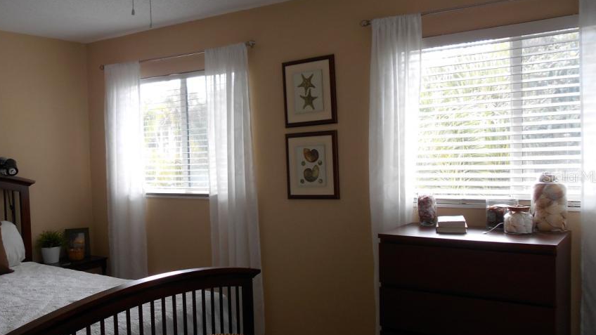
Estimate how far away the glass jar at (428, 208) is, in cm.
304.6
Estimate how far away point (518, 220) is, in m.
2.66
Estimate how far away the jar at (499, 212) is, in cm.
278.6
